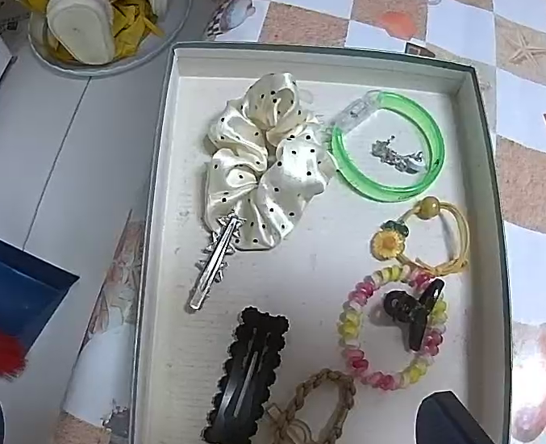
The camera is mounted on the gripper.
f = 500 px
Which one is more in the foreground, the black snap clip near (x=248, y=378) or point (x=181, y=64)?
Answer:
The black snap clip near (x=248, y=378).
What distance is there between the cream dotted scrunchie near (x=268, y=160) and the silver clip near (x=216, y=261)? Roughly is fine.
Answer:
7cm.
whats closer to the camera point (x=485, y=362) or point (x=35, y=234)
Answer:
Point (x=485, y=362).
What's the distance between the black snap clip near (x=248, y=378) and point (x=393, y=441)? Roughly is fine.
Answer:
9cm.
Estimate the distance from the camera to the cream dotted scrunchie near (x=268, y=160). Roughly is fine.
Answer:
30cm.
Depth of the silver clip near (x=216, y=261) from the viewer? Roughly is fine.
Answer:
29cm.
